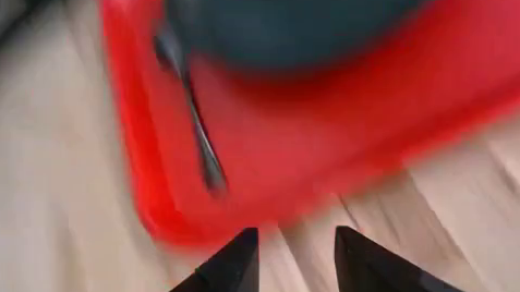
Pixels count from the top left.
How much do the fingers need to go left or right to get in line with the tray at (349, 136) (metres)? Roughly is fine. 0.04 metres right
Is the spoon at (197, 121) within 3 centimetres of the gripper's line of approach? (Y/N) N
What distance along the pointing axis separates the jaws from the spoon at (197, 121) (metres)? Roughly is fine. ~0.19 metres
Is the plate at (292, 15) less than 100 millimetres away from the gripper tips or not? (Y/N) N
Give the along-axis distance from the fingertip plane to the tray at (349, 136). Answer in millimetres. ~131 millimetres
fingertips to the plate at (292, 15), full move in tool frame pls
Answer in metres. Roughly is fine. 0.01 metres right; 0.08 metres up; 0.19 metres forward
